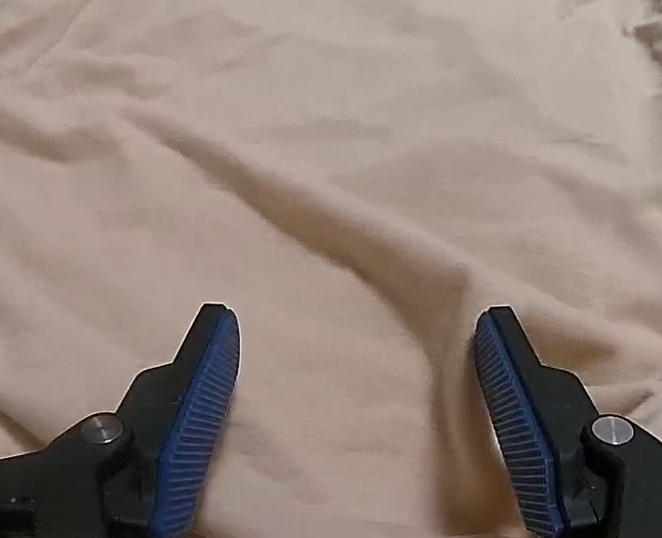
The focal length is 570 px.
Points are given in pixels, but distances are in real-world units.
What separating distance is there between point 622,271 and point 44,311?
173mm

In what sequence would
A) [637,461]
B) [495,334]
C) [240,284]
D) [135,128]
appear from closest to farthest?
[637,461] → [495,334] → [240,284] → [135,128]

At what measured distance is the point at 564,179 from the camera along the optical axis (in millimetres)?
175

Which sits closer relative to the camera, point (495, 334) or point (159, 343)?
point (495, 334)

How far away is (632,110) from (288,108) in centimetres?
13.6

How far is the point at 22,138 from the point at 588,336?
0.216 metres

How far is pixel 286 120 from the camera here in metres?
0.210

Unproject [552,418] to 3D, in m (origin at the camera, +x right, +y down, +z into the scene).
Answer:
(0.035, 0.025, 0.086)

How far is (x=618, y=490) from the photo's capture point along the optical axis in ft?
0.227

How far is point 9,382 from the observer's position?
14.7 cm

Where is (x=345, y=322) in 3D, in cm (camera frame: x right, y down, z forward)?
(0.4, 1.5, 15.9)

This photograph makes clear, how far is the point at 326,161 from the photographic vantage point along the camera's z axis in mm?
192

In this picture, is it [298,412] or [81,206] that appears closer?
[298,412]

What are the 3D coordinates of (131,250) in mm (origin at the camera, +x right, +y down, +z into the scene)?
(-64, -4, 178)

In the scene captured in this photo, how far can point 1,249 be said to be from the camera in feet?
0.577

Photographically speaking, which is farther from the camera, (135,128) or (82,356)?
(135,128)

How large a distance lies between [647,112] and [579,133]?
0.037 m

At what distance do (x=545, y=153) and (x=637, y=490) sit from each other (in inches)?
5.47

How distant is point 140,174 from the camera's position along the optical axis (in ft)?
0.637

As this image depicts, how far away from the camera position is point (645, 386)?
0.128 m

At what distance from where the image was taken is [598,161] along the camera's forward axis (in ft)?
0.587

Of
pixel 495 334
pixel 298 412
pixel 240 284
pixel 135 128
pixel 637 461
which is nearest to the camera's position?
pixel 637 461
